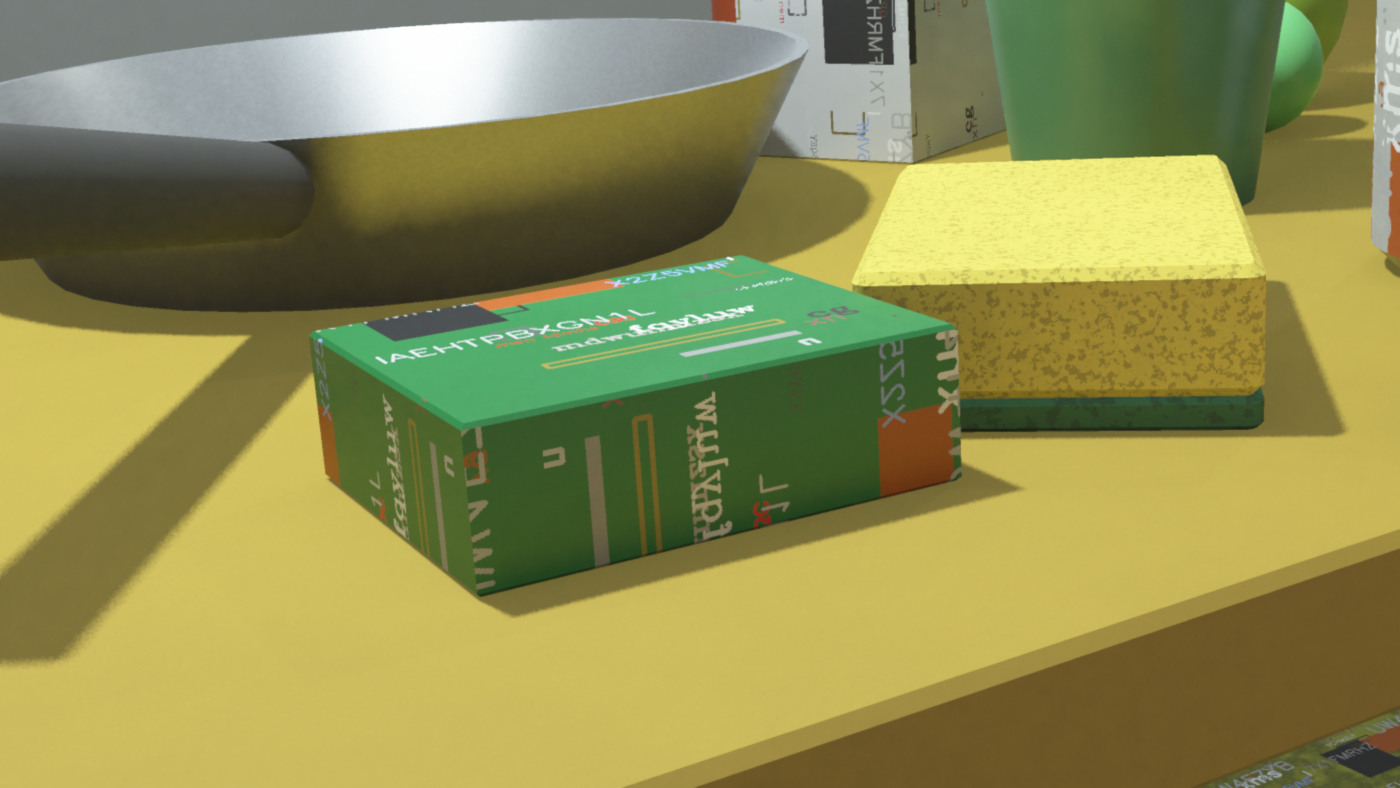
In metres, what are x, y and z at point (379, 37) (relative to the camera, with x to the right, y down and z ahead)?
(-0.106, -0.118, 0.686)

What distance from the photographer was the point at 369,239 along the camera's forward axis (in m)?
0.482

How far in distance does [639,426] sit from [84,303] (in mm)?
254

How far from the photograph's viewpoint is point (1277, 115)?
631mm

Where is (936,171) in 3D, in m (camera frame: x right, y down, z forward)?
(0.052, -0.049, 0.457)

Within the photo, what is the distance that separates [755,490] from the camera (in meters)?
0.326

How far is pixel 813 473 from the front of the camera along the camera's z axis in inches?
13.03

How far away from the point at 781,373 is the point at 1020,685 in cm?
7.2

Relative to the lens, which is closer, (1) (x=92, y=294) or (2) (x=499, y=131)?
(2) (x=499, y=131)

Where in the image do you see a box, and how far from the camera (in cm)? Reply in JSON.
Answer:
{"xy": [633, 416], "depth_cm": 31.3}

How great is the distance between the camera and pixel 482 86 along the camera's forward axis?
0.680 metres

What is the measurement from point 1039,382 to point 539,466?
10.3 cm

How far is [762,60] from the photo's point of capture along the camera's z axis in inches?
23.88

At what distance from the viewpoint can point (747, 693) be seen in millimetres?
270

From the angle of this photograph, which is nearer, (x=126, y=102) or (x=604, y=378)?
(x=604, y=378)

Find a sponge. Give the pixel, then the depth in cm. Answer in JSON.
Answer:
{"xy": [1082, 290], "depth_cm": 35.9}

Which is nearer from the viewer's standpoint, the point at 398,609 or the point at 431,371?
the point at 398,609

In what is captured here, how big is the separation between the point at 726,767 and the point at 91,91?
44.7 centimetres

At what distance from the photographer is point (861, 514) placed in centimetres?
33.3
